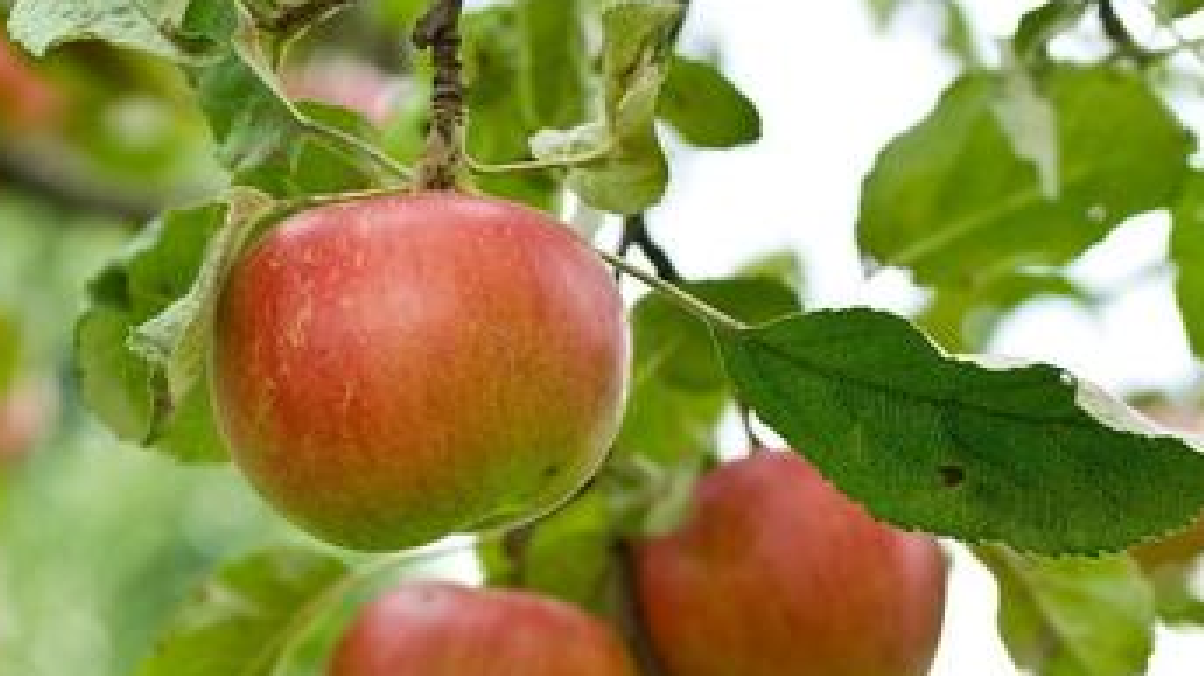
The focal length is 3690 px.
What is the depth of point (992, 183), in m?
0.765
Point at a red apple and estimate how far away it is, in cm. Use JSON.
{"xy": [418, 366], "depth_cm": 62.3}
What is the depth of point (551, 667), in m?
0.712
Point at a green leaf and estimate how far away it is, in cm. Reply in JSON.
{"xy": [967, 436], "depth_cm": 61.9}
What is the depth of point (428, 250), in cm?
62.2
